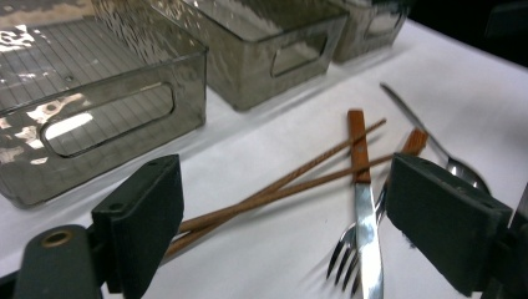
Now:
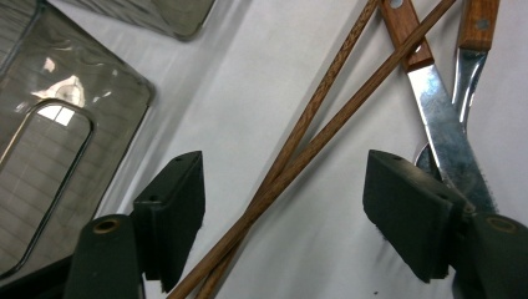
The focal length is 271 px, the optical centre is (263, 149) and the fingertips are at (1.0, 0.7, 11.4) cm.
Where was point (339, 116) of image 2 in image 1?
[311, 181]
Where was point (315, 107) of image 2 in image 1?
[299, 173]
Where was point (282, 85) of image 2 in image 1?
[282, 158]
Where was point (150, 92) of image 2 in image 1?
[201, 122]
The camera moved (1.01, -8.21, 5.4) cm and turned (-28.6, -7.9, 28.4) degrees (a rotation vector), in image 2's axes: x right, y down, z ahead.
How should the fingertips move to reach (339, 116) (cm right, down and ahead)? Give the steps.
Match in image 1: (311, 181)
Lens distortion: small
With the camera's turn undone = (311, 181) rotated by (28.6, 7.9, -28.4) degrees = (331, 3)
Disparity in y = 3 - 116 = -113 px
Pixels from centre = 3 - 149 = -146 px
Depth = (focal length × move down - pixels from centre × move ahead) / disparity = (271 × (-8.21) - (-146) × 5.4) / (-113) = (-2224.91 - (-788.4)) / (-113) = -1436.51 / (-113) = 12.7 cm
Right of the camera = (x - centre x) × depth / focal length = (339 - 263) × 12.7 / 271 = 3.6 cm
Down from the camera = (y - centre y) × depth / focal length = (116 - 149) × 12.7 / 271 = -1.5 cm
From the fingertips = (right, down, depth) - fingertips = (3.6, -1.5, 12.7) - (1.0, 0.7, 11.4) = (2.6, -2.2, 1.3) cm
Would the fingertips close on that exact spot? no
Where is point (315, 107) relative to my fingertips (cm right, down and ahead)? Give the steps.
Match in image 1: (299, 173)
Lens distortion: small
With the camera's turn undone = (299, 173) rotated by (28.6, 7.9, -28.4) degrees = (315, 1)
Disparity in y = 1 - 107 = -106 px
Pixels from centre = 1 - 149 = -148 px
Depth = (focal length × move down - pixels from centre × move ahead) / disparity = (271 × (-8.21) - (-148) × 5.4) / (-106) = (-2224.91 - (-799.2)) / (-106) = -1425.71 / (-106) = 13.5 cm
Right of the camera = (x - centre x) × depth / focal length = (315 - 263) × 13.5 / 271 = 2.6 cm
Down from the camera = (y - centre y) × depth / focal length = (107 - 149) × 13.5 / 271 = -2.1 cm
From the fingertips = (right, down, depth) - fingertips = (2.6, -2.1, 13.5) - (1.0, 0.7, 11.4) = (1.6, -2.8, 2.1) cm
Would the fingertips close on that exact spot? no
